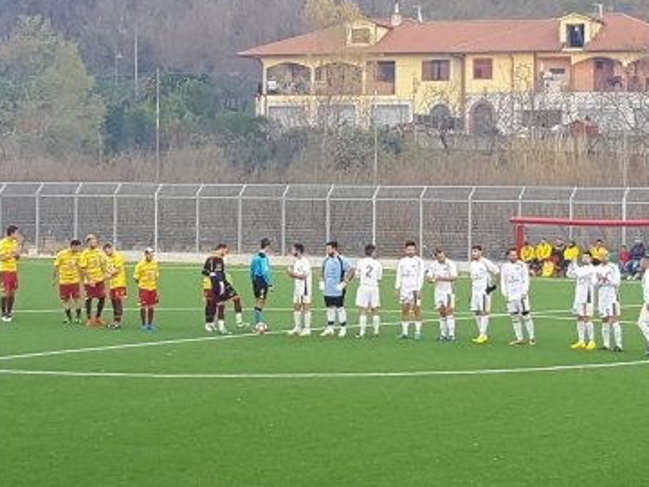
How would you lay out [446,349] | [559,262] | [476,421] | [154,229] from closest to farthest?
[476,421] → [446,349] → [559,262] → [154,229]

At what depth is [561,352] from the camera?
33144 mm

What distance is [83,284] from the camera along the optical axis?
1535 inches

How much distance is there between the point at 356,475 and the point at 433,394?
715cm

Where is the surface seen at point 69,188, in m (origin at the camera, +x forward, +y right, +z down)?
(70.22, -9.08, -1.96)

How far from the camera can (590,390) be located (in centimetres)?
2732

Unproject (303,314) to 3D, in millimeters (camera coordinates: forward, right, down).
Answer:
(36629, -385, 1322)

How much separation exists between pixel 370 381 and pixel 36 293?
70.9 feet

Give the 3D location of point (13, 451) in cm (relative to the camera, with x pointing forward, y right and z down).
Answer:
(2154, -338, 227)

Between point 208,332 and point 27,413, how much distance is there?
12453 mm

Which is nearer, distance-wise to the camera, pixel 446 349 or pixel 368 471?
pixel 368 471

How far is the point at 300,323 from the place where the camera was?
1467 inches

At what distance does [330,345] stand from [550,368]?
17.9 feet

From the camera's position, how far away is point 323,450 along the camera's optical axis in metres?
21.6

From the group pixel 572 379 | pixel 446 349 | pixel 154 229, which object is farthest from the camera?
pixel 154 229

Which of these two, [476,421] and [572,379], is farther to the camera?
[572,379]

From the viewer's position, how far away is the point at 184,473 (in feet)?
65.6

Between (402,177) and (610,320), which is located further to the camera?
(402,177)

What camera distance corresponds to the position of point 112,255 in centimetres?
3803

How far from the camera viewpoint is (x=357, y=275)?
36760 millimetres

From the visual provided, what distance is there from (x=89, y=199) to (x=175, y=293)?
21547 millimetres

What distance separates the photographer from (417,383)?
92.9 ft

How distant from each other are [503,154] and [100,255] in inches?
1641
